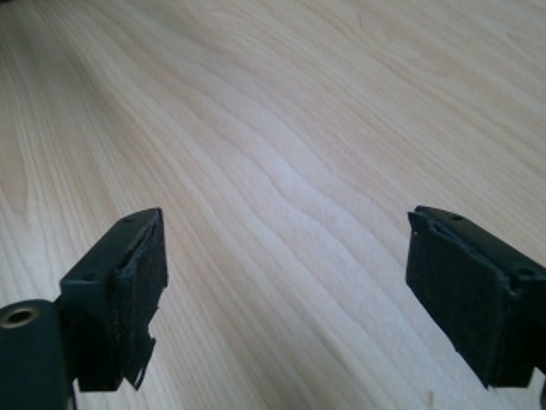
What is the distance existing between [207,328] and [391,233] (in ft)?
0.285

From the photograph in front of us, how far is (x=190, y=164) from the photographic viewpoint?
0.599 feet

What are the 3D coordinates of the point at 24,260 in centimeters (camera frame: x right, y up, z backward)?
(-10.7, -2.4, -15.3)

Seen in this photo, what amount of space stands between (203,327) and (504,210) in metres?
0.140

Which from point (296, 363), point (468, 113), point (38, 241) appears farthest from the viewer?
point (468, 113)

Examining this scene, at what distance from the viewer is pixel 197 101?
20.8cm

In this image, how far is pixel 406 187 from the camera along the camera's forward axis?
0.176 metres

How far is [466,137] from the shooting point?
193mm

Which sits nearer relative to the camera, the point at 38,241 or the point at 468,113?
the point at 38,241

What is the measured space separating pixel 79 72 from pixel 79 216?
4.23 inches

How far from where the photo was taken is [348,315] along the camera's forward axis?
143 mm

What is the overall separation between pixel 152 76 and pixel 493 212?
0.196m

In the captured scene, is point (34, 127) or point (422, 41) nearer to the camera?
point (34, 127)

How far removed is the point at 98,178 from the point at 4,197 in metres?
0.045

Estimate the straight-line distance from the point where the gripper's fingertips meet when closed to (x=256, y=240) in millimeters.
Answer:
49

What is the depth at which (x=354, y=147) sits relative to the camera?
0.189 metres

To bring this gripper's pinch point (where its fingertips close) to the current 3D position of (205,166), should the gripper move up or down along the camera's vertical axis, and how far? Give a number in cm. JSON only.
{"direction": "up", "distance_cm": 2.5}

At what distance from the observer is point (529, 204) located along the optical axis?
0.565ft

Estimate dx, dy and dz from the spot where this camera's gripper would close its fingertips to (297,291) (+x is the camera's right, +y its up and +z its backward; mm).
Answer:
(6, -28, -35)

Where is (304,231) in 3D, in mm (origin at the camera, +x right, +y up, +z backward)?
(14, -12, -163)

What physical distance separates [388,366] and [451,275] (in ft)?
0.222

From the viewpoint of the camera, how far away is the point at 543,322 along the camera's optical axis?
0.215 ft

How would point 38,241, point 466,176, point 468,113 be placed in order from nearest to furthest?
1. point 38,241
2. point 466,176
3. point 468,113

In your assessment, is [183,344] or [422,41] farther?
[422,41]

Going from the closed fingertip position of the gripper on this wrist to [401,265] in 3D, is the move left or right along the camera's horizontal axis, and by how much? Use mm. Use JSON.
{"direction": "right", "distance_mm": 49}

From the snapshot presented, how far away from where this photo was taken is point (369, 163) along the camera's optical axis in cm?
18.4

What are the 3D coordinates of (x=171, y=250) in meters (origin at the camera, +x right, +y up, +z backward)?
(-0.044, -0.019, -0.157)
